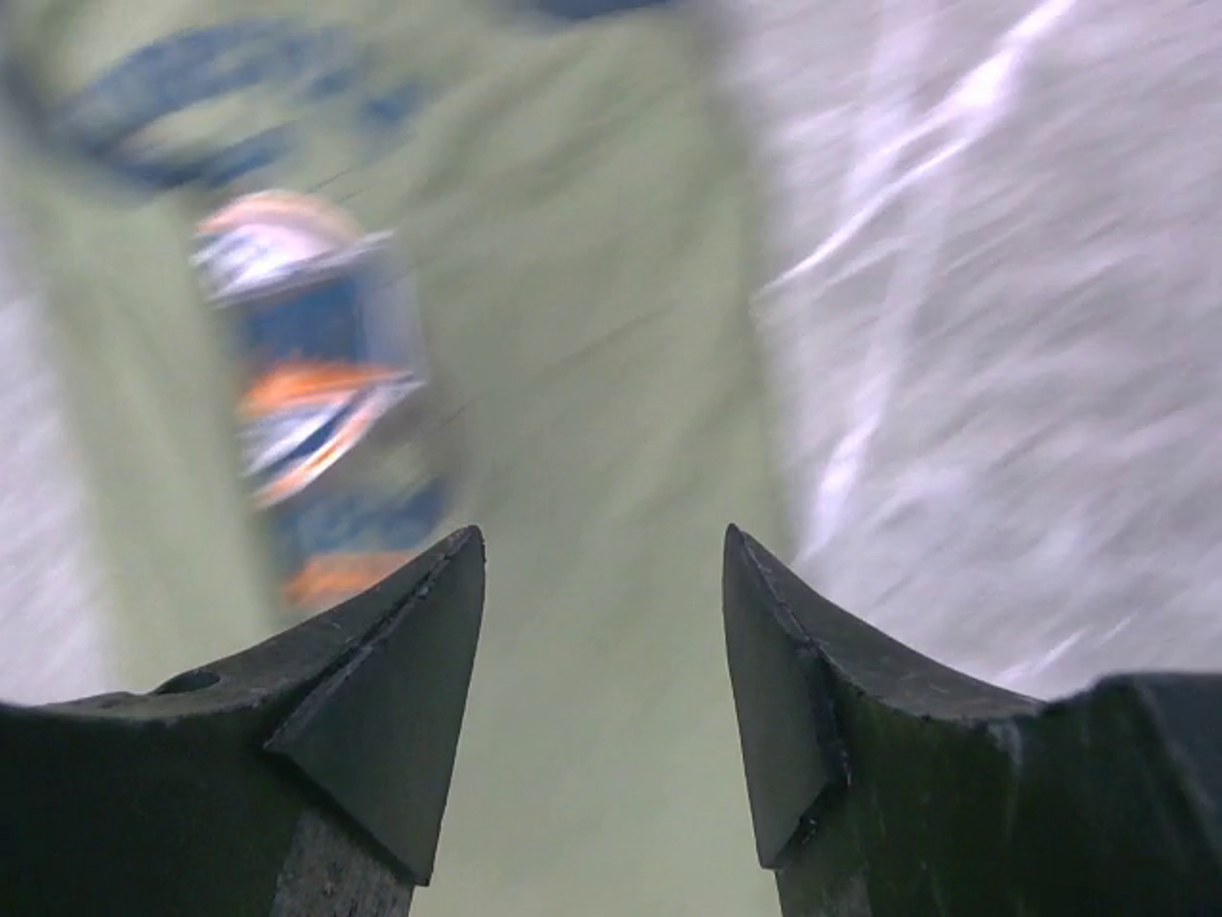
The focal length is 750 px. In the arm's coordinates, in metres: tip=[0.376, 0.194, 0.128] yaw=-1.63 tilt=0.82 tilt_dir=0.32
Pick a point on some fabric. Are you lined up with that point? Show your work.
Fabric: pixel (562, 191)
Spot straight below the gripper: (740, 467)
Offset right in the picture ≈ -0.067 m
Offset up in the picture ≈ 0.096 m
Picture right, in the arm's axes = (cos(yaw), sin(yaw)) = (cos(-1.63), sin(-1.63)) = (-0.059, -0.998)
Picture up, in the arm's axes = (-sin(yaw), cos(yaw)) = (0.998, -0.059)
Move = offset right × picture right + offset up × picture up = -0.067 × (-0.059, -0.998) + 0.096 × (0.998, -0.059) = (0.100, 0.061) m
Target = tip + move = (0.376, 0.194) + (0.100, 0.061) = (0.476, 0.255) m
Length of the move = √(0.100² + 0.061²) = 0.117 m
Lined up (within 0.02 m)? 0.117 ≥ 0.02, so no
